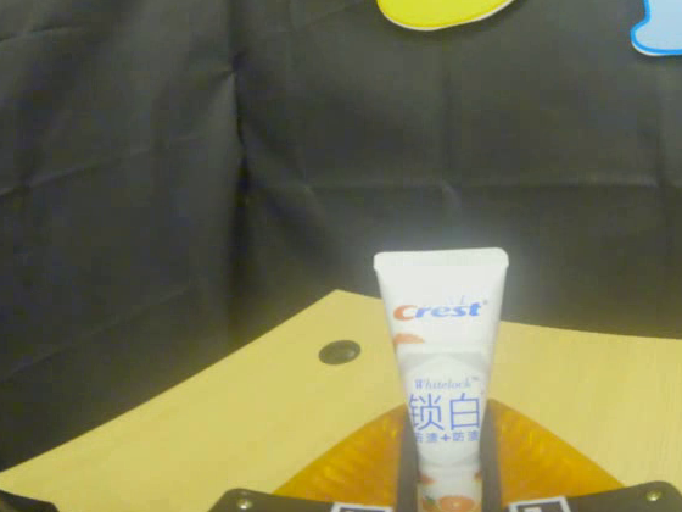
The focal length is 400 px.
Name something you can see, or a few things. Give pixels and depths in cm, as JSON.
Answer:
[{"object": "toothpaste", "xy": [442, 388], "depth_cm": 11.2}]

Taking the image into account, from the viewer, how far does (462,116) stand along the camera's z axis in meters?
0.502

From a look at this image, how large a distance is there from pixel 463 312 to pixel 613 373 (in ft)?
1.126

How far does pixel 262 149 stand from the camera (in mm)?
851

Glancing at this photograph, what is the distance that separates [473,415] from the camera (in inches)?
4.42

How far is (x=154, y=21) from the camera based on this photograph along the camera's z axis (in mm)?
683

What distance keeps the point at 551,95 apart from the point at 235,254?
0.768 meters

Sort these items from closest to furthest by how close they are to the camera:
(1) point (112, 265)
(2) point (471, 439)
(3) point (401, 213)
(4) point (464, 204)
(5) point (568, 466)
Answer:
1. (5) point (568, 466)
2. (2) point (471, 439)
3. (4) point (464, 204)
4. (3) point (401, 213)
5. (1) point (112, 265)

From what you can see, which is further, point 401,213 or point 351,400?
point 401,213

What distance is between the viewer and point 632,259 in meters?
0.392

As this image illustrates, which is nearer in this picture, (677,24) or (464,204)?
(677,24)

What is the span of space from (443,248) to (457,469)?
509 mm

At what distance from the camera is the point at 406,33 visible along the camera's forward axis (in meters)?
0.517

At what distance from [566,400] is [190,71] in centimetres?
97.9

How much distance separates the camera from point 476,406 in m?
0.112

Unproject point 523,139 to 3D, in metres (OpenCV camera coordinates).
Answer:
(0.232, -0.173, 0.450)

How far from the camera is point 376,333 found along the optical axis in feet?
1.731

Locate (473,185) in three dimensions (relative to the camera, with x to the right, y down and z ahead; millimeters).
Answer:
(186, -114, 527)
